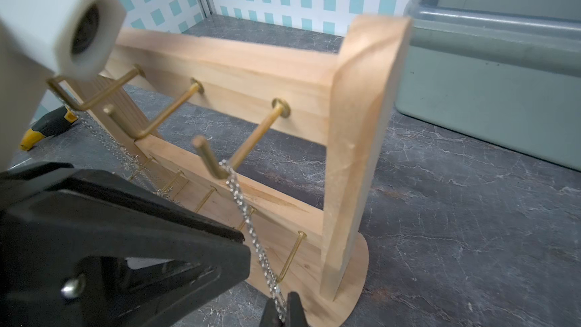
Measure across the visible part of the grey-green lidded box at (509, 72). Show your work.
Physical span ≈ 11.8 cm
Opposite edges: (497, 144), (520, 16)
Apparent span = √((520 - 497)² + (144 - 16)²) = 130 px
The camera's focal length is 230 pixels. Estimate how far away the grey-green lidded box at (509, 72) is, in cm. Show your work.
Depth = focal length × physical span / apparent span = 230 × 11.8 / 130 = 20.9 cm
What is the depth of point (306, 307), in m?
0.19
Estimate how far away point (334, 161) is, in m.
0.07
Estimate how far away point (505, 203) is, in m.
0.22
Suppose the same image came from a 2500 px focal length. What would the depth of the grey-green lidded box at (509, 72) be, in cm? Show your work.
Depth = focal length × physical span / apparent span = 2500 × 11.8 / 130 = 226.9 cm
